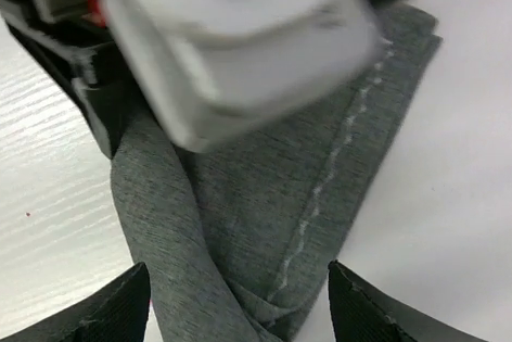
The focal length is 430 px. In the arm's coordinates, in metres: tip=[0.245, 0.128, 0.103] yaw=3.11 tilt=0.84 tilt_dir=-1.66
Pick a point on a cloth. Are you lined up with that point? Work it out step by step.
Cloth: pixel (238, 227)
Going straight down, the gripper lands at: (226, 250)
Gap right in the picture ≈ 0.007 m
Gap up in the picture ≈ 0.012 m
Picture right, in the arm's axes = (cos(yaw), sin(yaw)) = (cos(3.11), sin(3.11)) = (-1.000, 0.032)
Picture up, in the arm's axes = (-sin(yaw), cos(yaw)) = (-0.032, -1.000)
Move = gap right × picture right + gap up × picture up = 0.007 × (-1.000, 0.032) + 0.012 × (-0.032, -1.000) = (-0.007, -0.012) m
New position = tip + move = (0.245, 0.128) + (-0.007, -0.012) = (0.238, 0.116) m
Length of the move = √((-0.007)² + (-0.012)²) = 0.014 m
Lined up (within 0.02 m)? 0.014 < 0.02, so yes
